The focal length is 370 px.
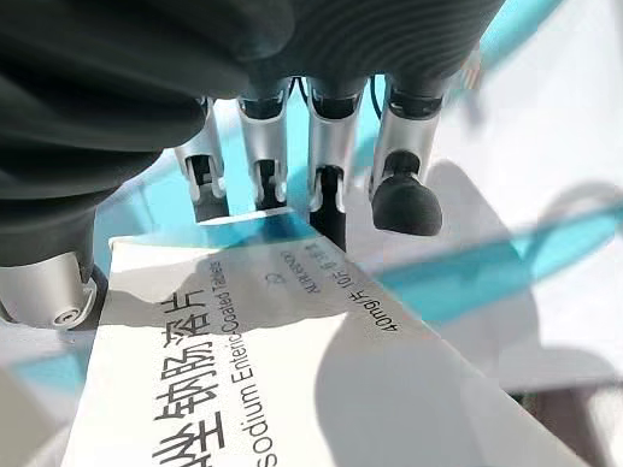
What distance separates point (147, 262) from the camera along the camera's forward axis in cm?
9.5

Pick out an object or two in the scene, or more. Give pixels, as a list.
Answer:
- box (281,425)

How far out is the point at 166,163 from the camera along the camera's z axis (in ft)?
0.659

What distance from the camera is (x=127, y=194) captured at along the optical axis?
0.718 ft

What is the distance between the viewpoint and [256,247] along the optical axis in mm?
97

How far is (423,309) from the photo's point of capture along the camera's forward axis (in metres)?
0.175
